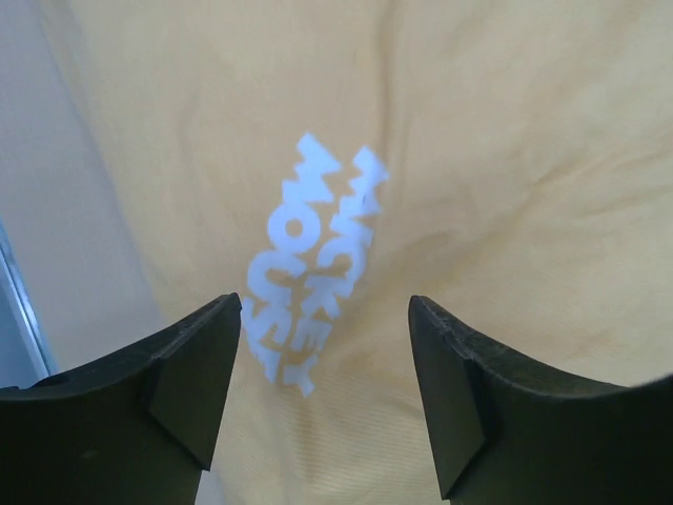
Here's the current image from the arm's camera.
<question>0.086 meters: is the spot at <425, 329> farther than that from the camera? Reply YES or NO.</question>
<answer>YES</answer>
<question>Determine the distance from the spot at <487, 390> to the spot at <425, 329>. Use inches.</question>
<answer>1.9 inches</answer>
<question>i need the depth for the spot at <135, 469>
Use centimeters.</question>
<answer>7.5 centimeters</answer>
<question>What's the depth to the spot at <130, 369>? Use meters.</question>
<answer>0.081 meters</answer>
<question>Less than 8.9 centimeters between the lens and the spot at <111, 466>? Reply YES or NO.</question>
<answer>YES</answer>
